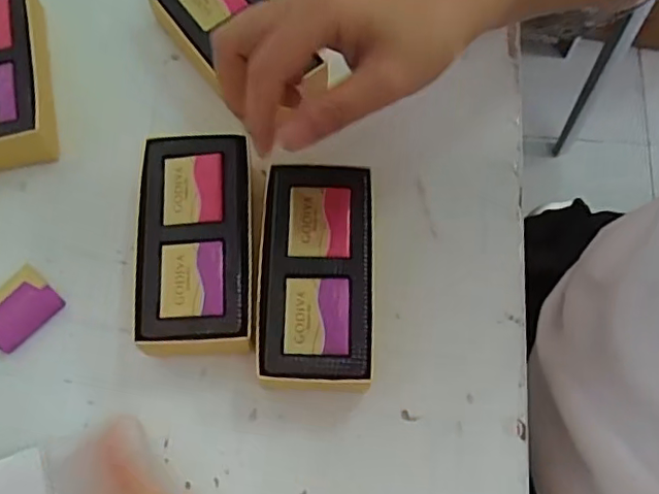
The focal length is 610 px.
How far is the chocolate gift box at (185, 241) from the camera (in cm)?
32.6
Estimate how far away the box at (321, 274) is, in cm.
31.7
